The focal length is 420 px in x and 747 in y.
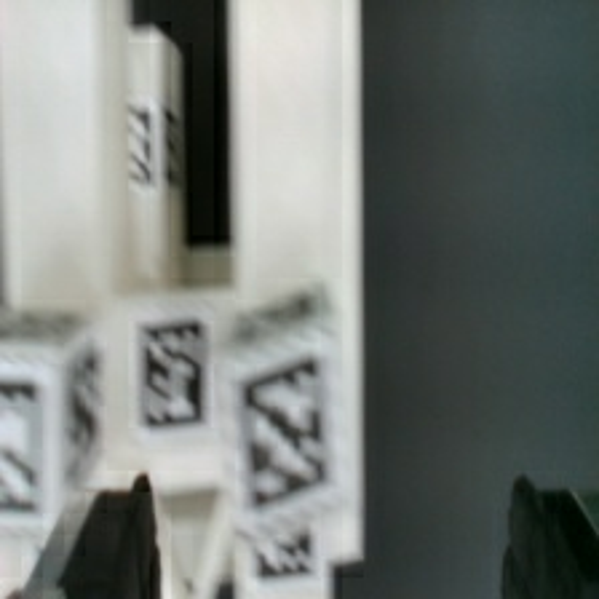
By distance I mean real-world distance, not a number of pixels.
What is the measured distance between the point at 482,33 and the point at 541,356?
11.1 cm

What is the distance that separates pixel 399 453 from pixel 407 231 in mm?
74

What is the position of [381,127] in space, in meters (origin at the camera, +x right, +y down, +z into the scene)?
(0.042, -0.051, 0.228)

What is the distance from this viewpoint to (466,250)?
238mm

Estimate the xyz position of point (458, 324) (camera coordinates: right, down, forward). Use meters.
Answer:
(0.089, 0.010, 0.243)

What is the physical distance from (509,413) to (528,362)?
2.0 centimetres

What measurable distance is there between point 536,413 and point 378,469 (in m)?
0.096

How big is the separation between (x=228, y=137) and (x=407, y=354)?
0.121 metres

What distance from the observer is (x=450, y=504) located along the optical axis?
0.842ft

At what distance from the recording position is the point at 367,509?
0.829ft

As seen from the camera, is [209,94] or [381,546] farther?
[381,546]

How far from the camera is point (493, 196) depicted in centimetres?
23.6

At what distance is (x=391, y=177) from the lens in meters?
0.231

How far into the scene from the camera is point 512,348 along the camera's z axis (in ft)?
0.811

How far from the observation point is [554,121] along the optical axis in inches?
9.20

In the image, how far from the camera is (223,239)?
0.226 meters

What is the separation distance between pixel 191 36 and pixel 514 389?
21.3cm

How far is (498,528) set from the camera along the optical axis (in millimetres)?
261

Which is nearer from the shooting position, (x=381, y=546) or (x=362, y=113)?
(x=362, y=113)

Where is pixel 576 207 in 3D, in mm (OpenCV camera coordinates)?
(154, -28, 240)
